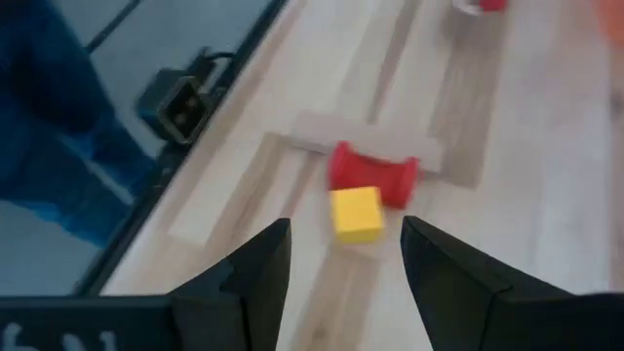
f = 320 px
Pixel column 479, row 151 vs pixel column 373, row 204, which is nearer the lens? Answer: pixel column 373, row 204
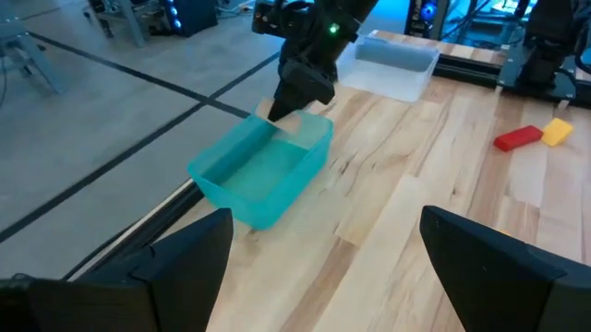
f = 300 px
Pixel column 458, row 66 vs pixel column 81, row 252, which is nearer the lens? Answer: pixel column 458, row 66
